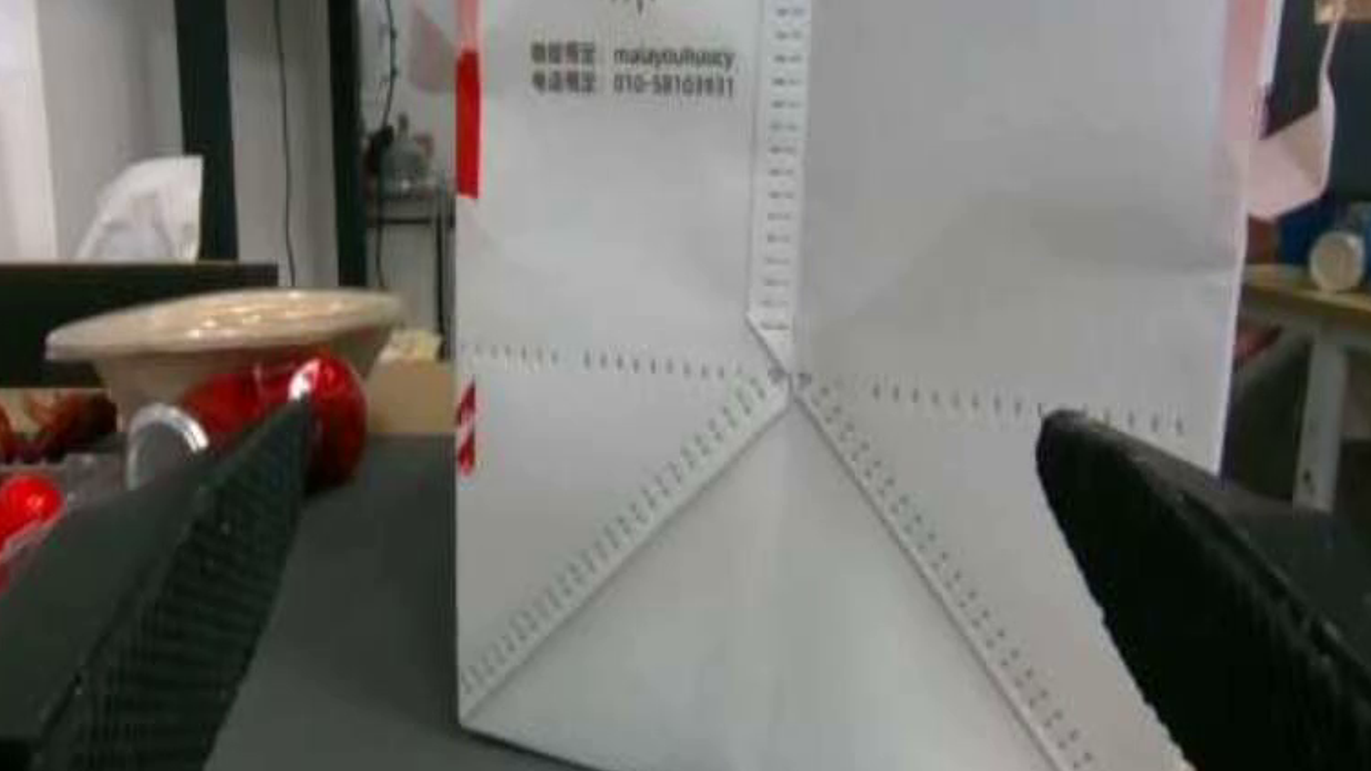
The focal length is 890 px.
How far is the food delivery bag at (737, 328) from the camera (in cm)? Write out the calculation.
Physical size ~ 19.5 cm
Opposite edges: (456, 328), (1233, 328)
Size in the image = 1233 - 456 = 777 px
Depth = focal length * physical size / size in the image = 890 * 19.5 / 777 = 22.3 cm
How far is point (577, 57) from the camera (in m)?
0.244
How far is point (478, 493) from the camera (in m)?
0.272
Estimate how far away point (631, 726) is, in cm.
26.1
